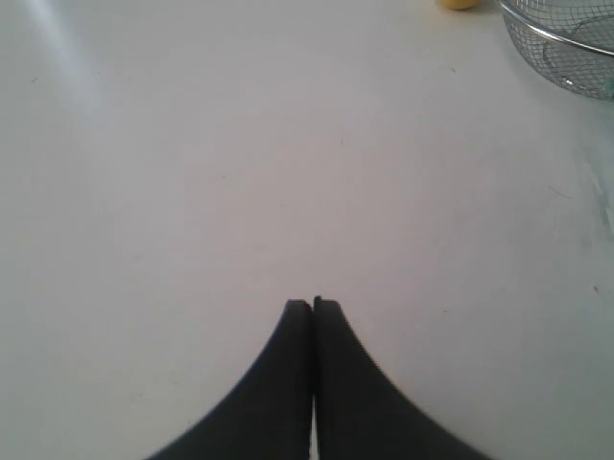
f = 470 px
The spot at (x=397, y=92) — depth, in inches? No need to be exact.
15 in, roughly.

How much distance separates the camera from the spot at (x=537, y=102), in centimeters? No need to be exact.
About 35 cm.

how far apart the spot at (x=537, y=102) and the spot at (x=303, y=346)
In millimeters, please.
About 323 mm.

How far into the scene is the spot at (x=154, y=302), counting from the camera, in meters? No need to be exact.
That's 0.25 m.

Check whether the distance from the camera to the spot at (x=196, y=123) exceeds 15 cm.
Yes

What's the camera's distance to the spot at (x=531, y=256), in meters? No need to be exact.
The spot at (x=531, y=256) sits about 0.26 m away.

